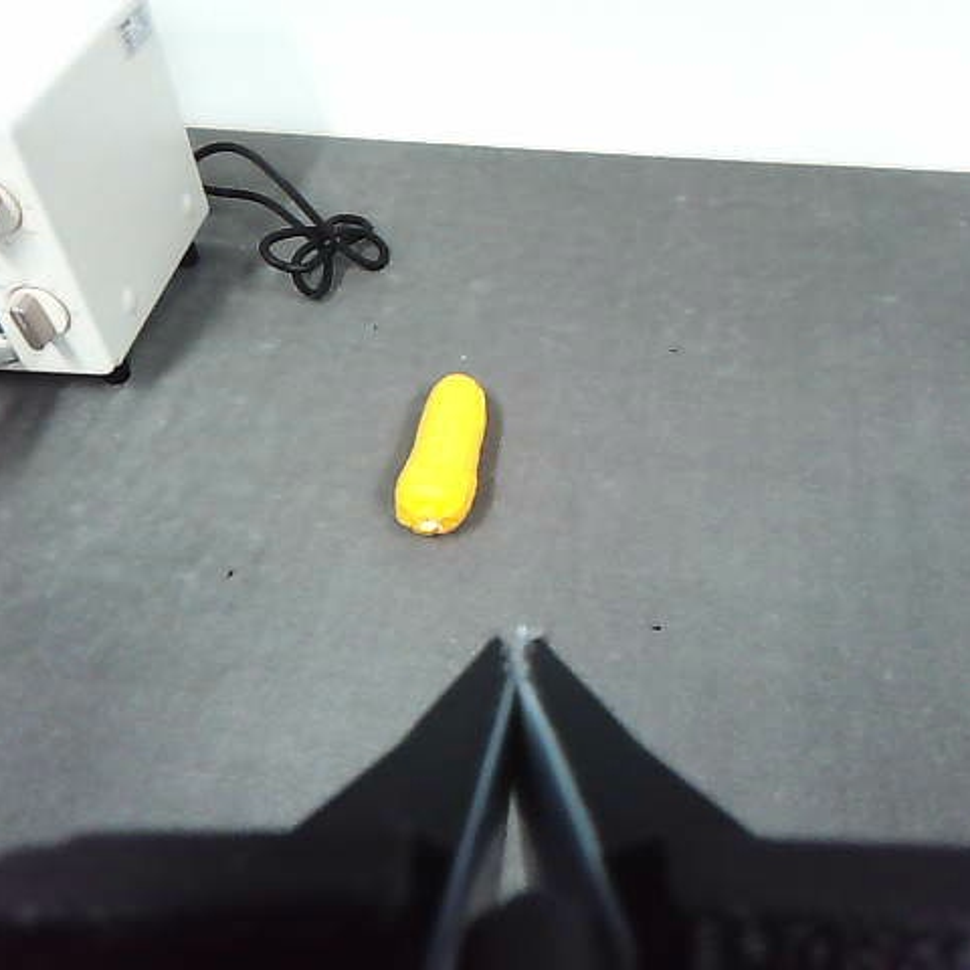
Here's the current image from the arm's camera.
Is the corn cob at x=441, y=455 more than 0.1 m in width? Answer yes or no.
no
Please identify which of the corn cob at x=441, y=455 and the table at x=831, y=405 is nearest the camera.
the corn cob
